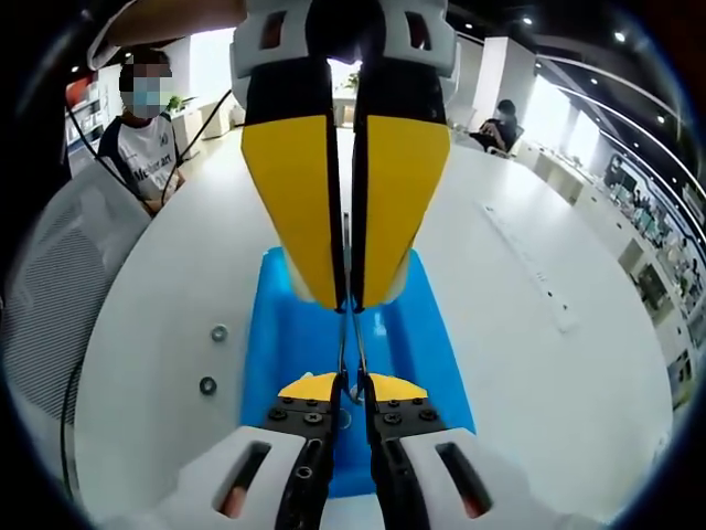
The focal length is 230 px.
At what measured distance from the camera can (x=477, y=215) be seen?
35.0 cm

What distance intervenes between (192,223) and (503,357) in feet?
1.360

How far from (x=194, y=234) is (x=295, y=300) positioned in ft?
0.609

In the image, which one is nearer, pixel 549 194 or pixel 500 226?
pixel 500 226

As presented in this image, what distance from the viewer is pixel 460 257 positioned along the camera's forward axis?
0.269 m

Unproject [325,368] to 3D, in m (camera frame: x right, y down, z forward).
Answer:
(-0.022, 0.073, 0.164)

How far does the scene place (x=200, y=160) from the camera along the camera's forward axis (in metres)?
2.310

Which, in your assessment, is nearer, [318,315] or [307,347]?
[307,347]

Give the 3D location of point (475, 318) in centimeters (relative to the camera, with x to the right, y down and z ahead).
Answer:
(12.1, 4.8, 20.8)

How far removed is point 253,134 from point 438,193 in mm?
396

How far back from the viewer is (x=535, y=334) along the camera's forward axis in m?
0.197

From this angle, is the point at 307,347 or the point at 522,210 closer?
the point at 307,347

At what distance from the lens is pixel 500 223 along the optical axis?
34.6 centimetres

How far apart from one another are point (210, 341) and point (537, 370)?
311mm

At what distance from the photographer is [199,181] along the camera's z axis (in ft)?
1.195

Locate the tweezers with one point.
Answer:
(351,320)

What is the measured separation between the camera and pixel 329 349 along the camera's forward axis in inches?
6.87

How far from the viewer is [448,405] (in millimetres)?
116
